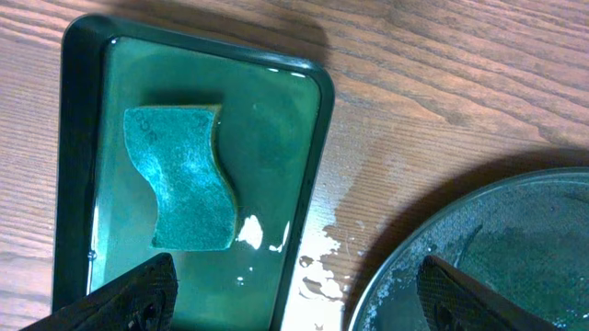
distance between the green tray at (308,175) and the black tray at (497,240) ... 18.0 cm.
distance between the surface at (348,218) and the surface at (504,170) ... 14.1 cm.
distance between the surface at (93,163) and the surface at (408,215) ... 27.3 cm.
